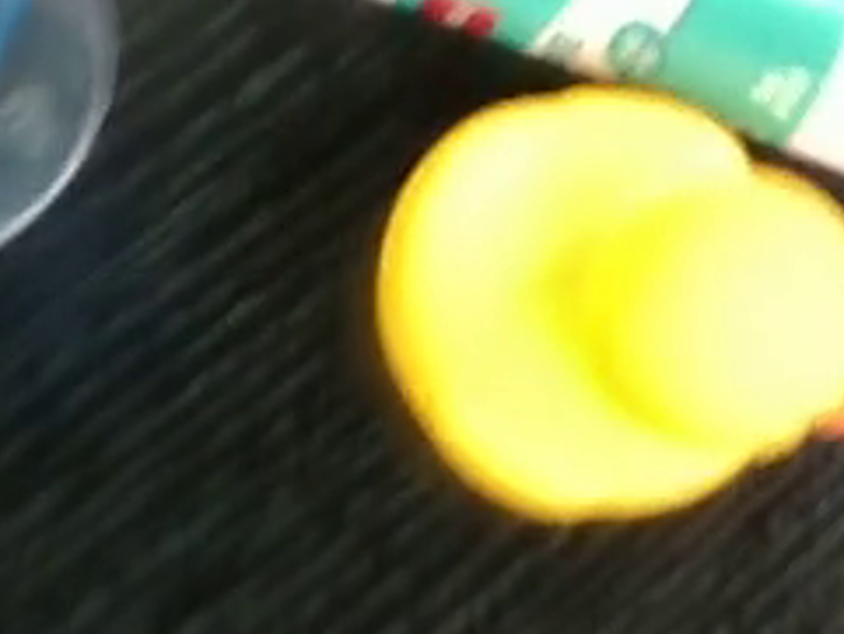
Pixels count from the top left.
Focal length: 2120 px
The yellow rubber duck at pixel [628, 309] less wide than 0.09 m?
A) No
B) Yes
B
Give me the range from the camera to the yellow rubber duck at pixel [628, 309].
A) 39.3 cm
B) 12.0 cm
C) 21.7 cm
C
